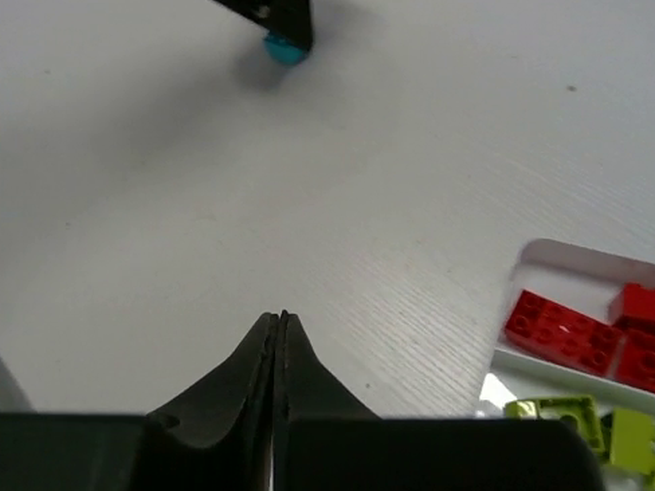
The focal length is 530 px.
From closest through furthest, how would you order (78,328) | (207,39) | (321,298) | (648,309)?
(648,309) → (321,298) → (78,328) → (207,39)

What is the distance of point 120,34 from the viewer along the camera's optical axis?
575mm

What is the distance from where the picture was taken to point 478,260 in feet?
1.263

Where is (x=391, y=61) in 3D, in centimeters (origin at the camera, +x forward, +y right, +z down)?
(48.5, 5.7, -16.7)

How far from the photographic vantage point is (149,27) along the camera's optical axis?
0.570 meters

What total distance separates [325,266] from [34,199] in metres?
0.299

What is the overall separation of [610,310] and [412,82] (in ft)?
0.811

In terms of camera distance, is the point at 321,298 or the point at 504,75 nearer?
the point at 321,298

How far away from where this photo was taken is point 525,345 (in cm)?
33.8

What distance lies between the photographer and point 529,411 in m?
0.317

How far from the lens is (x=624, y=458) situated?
0.934 feet

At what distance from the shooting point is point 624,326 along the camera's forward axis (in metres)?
0.329

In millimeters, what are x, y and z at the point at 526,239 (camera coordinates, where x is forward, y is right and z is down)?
(386, 143, -4)

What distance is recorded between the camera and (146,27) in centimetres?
57.0

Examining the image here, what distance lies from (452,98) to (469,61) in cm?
4.3

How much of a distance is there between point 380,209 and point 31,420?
0.392 m

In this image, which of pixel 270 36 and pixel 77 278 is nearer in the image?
pixel 77 278

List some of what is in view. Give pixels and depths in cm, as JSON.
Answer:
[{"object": "white tray", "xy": [542, 255], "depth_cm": 36.4}]
